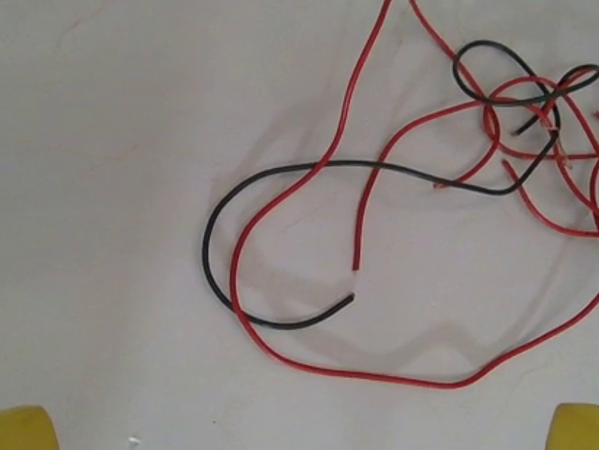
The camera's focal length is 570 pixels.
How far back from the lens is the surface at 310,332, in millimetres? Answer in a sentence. Relative to the camera, the surface at 310,332 sits at a depth of 288 mm.
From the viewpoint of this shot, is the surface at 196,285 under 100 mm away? No
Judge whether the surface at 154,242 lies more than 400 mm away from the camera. No
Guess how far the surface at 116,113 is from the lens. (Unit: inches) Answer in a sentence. From the viewpoint of this photo, the surface at 116,113 is 11.3 in away.
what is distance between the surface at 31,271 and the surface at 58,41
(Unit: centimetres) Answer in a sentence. The actual distance between the surface at 31,271 and the surface at 58,41 is close to 11.8 cm.
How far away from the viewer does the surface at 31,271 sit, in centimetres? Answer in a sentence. The z-distance from the camera to the surface at 31,271 is 26.0 cm.
